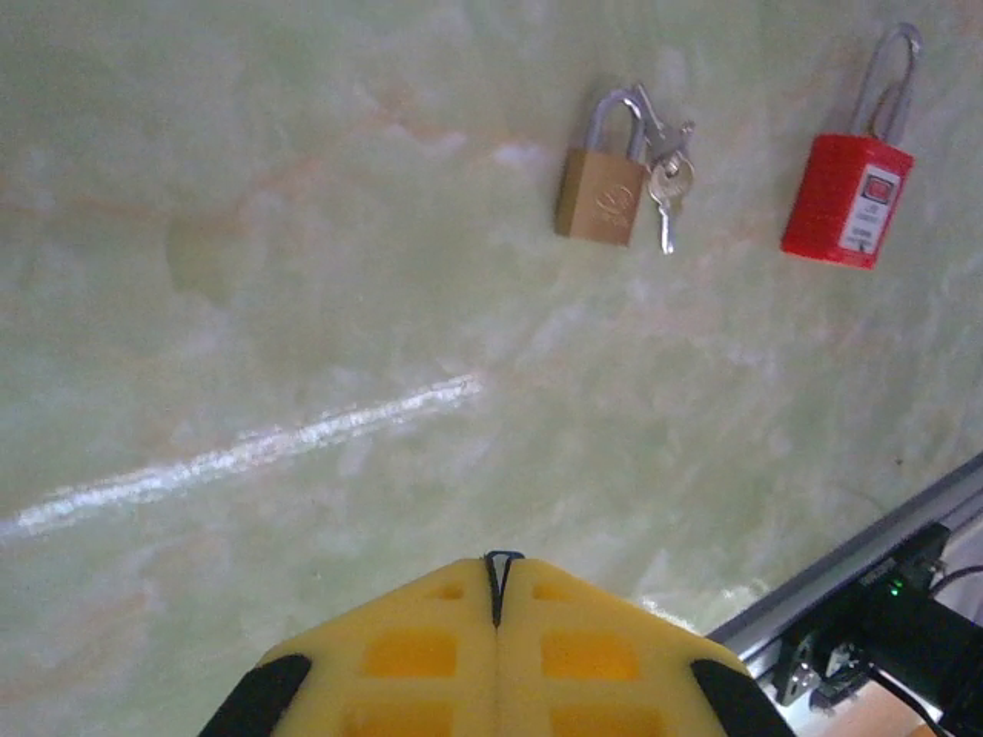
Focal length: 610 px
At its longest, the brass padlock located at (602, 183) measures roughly 0.042 metres.
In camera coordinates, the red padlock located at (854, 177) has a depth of 0.217 metres.
